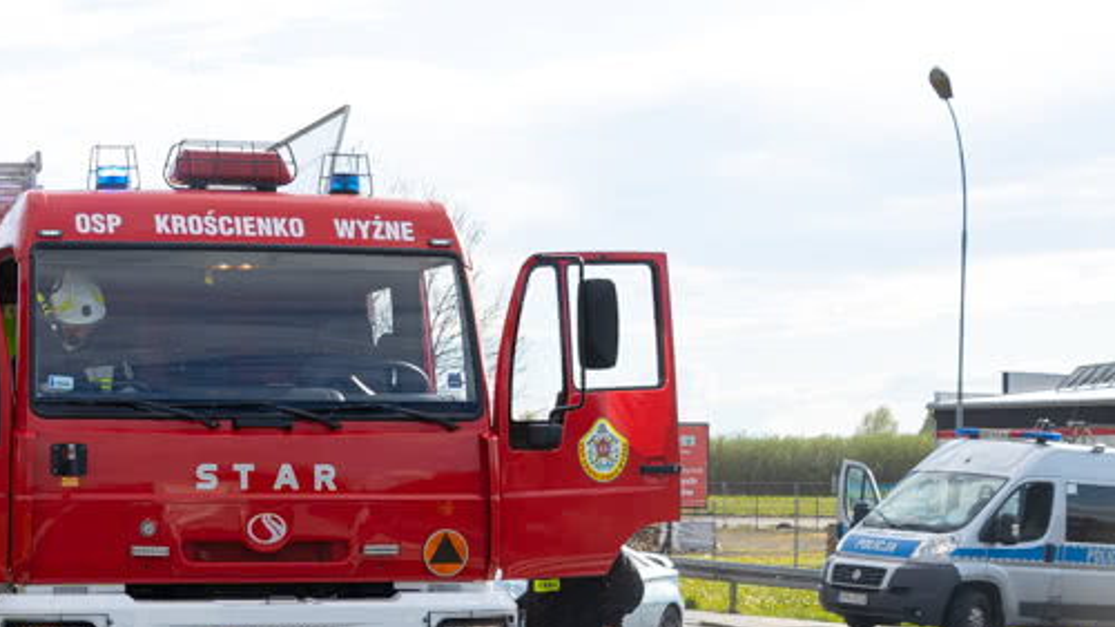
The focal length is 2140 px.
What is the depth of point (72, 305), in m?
8.789
